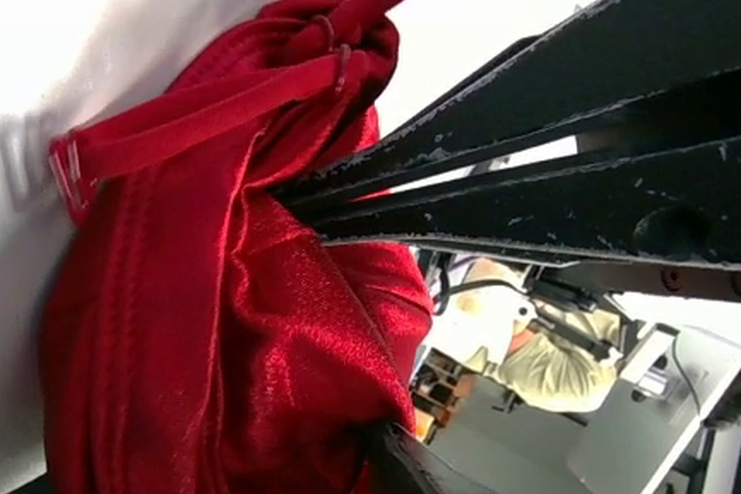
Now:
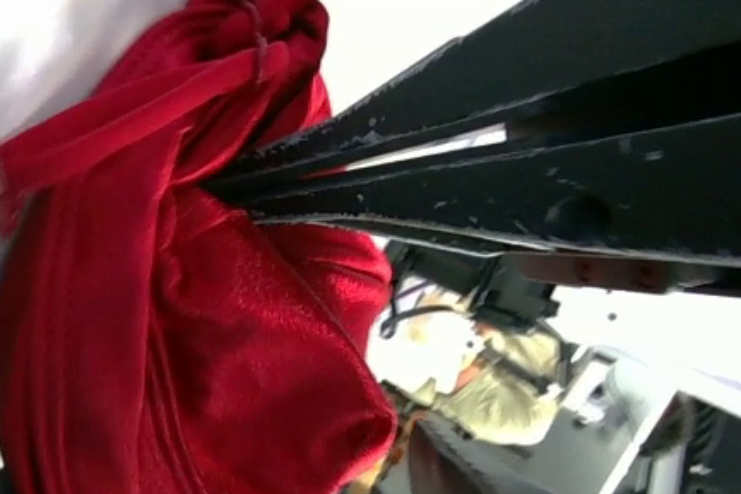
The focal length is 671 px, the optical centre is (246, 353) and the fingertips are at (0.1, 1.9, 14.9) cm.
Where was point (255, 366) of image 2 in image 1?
[306, 389]
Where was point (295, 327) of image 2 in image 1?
[347, 351]
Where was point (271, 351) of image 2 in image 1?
[322, 374]
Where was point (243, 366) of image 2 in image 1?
[295, 388]
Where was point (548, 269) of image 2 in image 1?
[629, 276]
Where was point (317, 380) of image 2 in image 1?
[362, 407]
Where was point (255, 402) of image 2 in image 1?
[307, 424]
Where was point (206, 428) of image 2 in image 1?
[250, 451]
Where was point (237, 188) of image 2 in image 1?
[298, 210]
